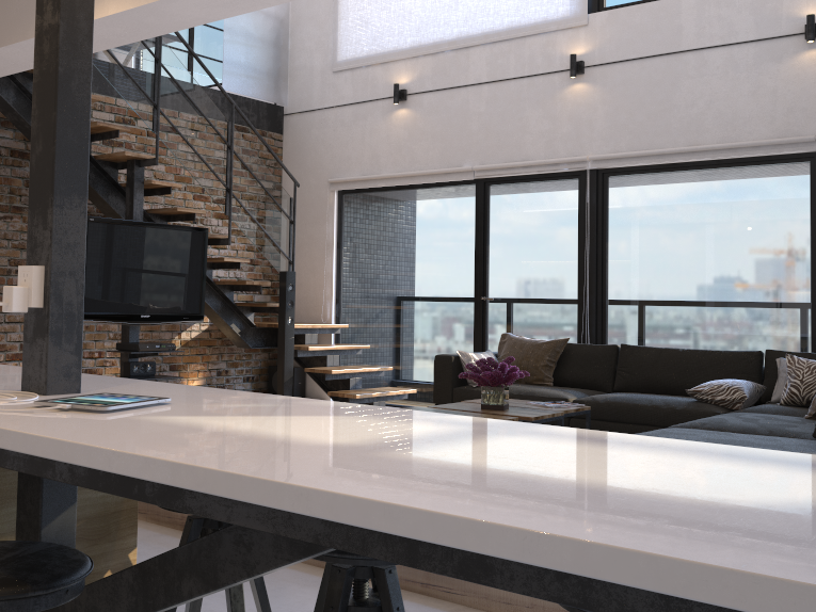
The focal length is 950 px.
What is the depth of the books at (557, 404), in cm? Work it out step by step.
Edges: (526, 403), (584, 404)
Actual size ≈ 34.6 cm
Size in the image = √((584 - 526)² + (404 - 403)²) = 58 px
Depth = focal length × actual size / size in the image = 950 × 34.6 / 58 = 566.7 cm
